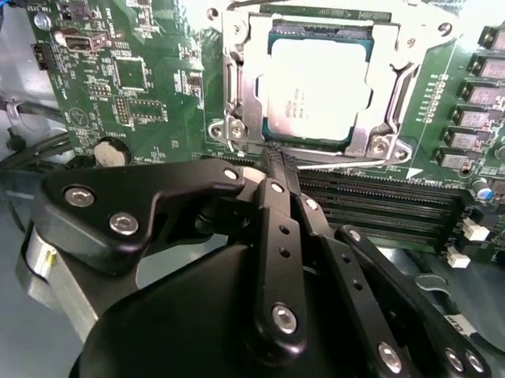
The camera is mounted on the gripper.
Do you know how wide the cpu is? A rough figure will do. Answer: Approx. 47 mm
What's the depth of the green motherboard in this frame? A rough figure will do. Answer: Approx. 162 mm
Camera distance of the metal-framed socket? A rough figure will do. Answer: Approx. 146 mm
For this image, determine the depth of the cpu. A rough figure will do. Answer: Approx. 137 mm
